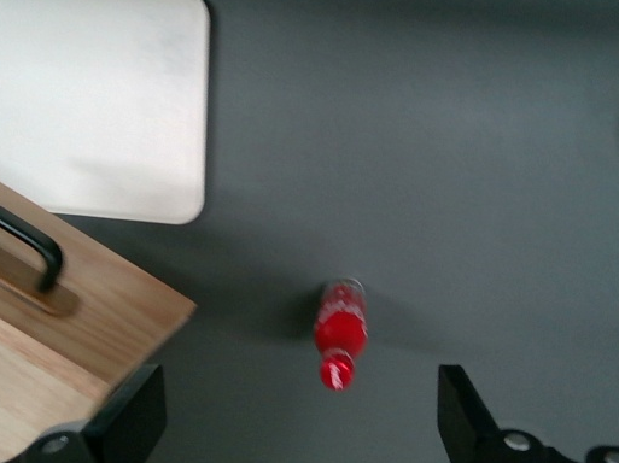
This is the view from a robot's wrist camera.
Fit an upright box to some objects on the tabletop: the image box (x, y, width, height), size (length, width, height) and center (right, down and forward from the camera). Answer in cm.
- red bottle: [314, 279, 54, 112], [5.0, 3.9, 19.1], [3.3, 9.2, 48.5] cm

